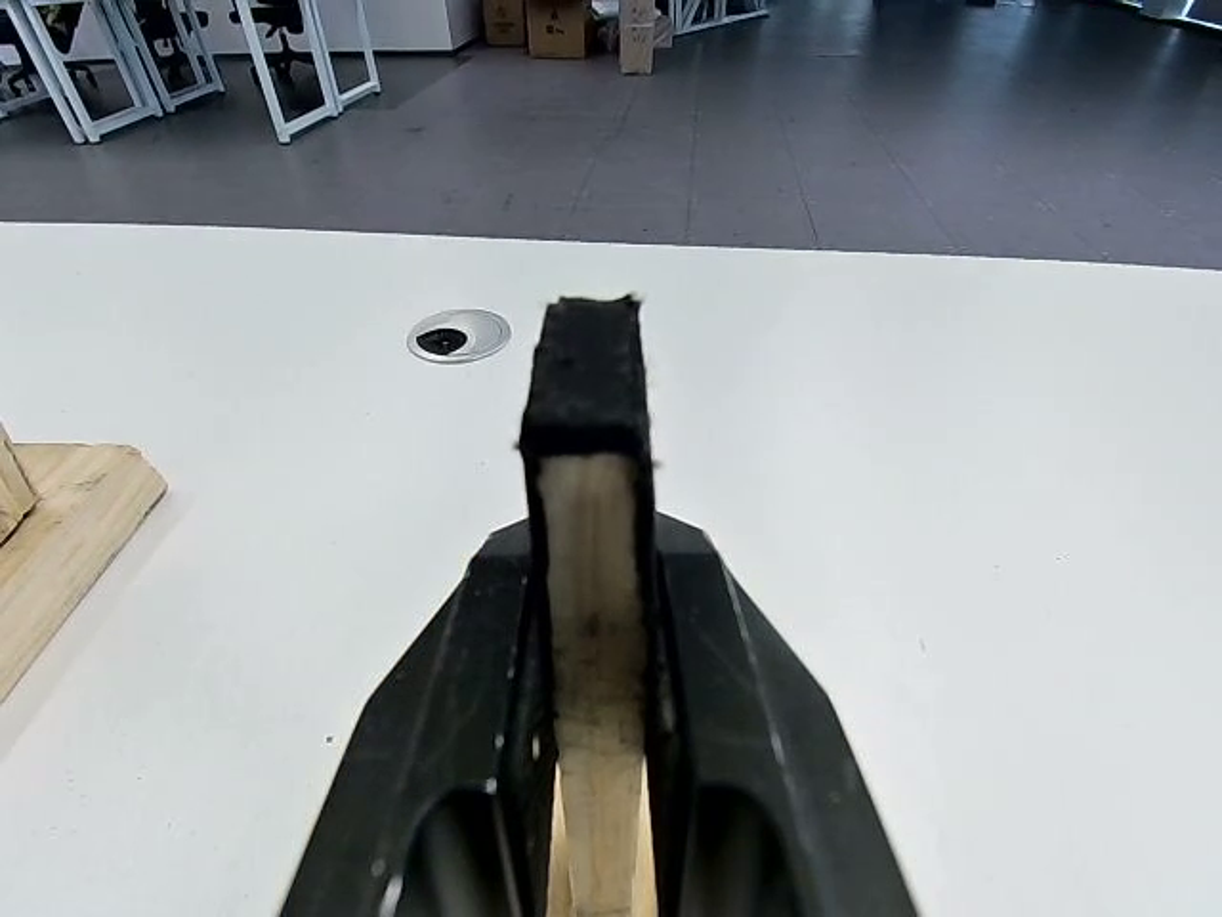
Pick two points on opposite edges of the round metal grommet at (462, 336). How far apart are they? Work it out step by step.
Actual span ≈ 5.0 cm
Opposite edges: (409, 336), (508, 336)
Span in the image = 508 − 409 = 99 px
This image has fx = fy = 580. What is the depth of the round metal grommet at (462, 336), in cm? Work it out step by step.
Distance from the camera = focal length × actual span / span in the image = 580 × 5.0 / 99 = 29.3 cm
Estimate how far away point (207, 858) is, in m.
0.142
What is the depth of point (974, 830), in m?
0.146
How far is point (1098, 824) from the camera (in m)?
0.145
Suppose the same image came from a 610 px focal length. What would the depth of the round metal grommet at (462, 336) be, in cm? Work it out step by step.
Distance from the camera = focal length × actual span / span in the image = 610 × 5.0 / 99 = 30.8 cm
